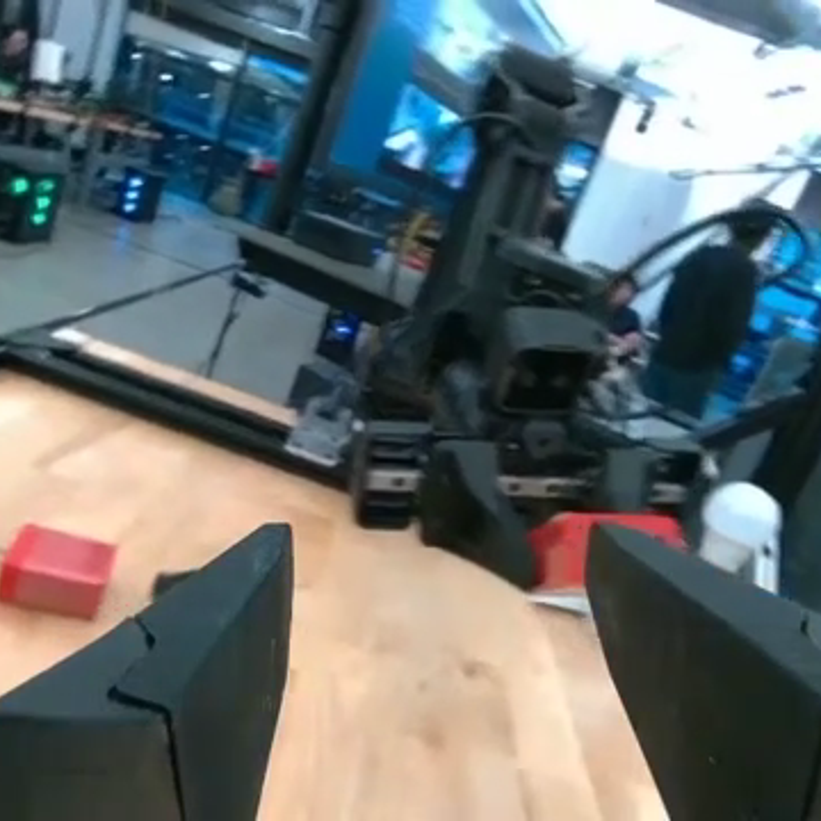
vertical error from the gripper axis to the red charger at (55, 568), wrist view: down 160 millimetres
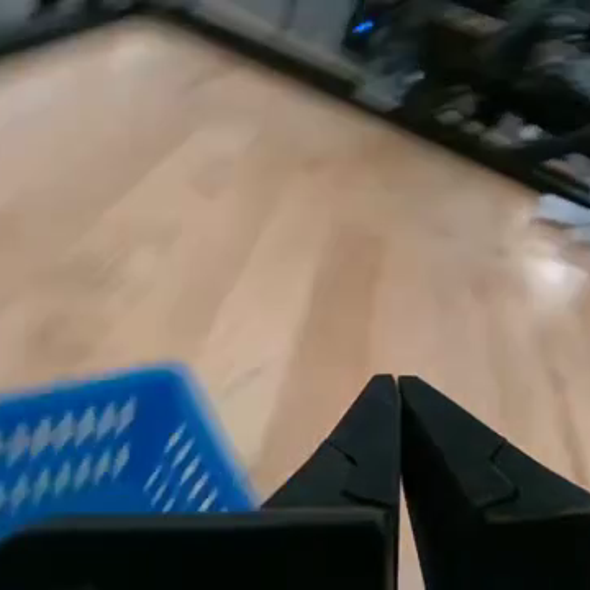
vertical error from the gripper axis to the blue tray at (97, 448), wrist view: down 66 millimetres
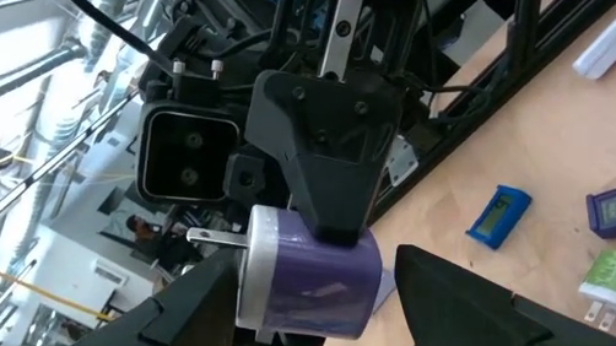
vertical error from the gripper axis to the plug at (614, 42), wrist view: up 59 millimetres
